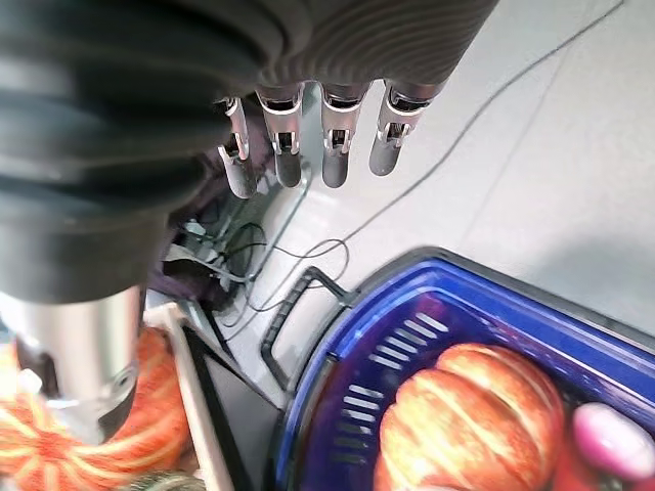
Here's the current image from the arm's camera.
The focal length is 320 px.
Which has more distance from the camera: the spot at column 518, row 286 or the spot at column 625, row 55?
The spot at column 625, row 55
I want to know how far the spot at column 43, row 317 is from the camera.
59 mm
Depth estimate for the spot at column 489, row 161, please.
716 mm
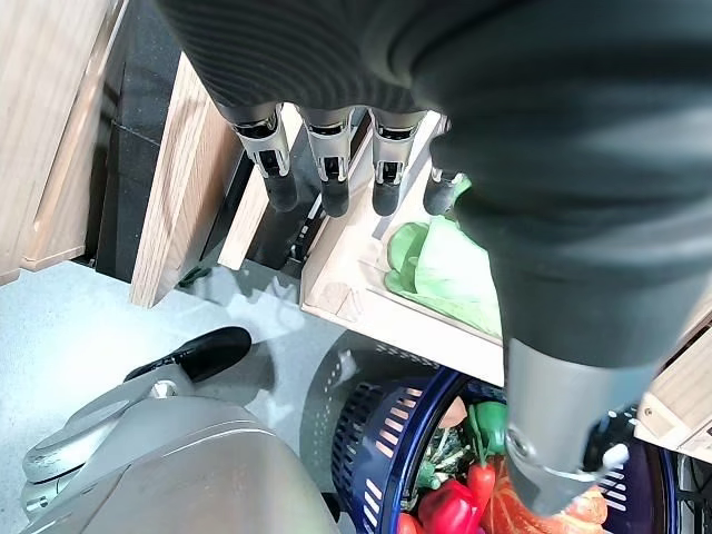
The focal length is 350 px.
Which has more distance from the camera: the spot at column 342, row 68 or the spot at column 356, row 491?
The spot at column 356, row 491
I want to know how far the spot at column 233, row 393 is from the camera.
652 mm
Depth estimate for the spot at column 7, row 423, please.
544 mm
